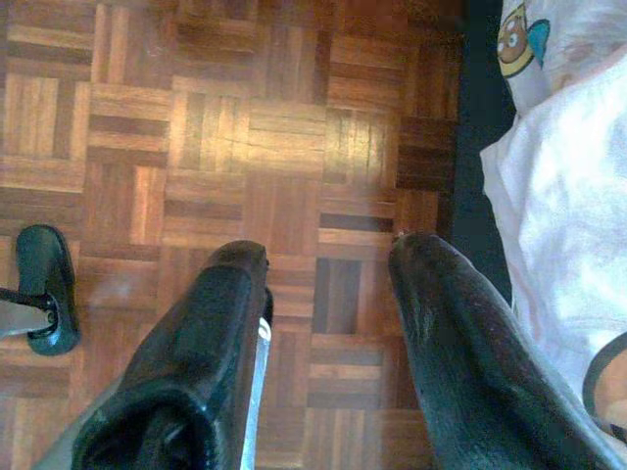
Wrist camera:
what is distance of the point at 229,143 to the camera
65.2 centimetres

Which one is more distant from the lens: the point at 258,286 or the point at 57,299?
The point at 57,299

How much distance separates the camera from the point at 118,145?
63.4 centimetres

